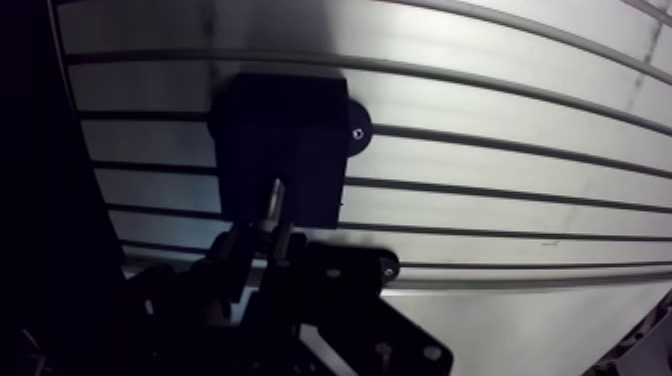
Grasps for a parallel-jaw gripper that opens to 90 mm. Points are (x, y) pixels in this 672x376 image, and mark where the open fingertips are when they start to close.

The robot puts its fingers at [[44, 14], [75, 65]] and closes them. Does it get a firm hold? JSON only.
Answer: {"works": false, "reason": "blocked"}

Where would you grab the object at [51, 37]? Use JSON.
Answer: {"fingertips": [[42, 50], [71, 39]]}

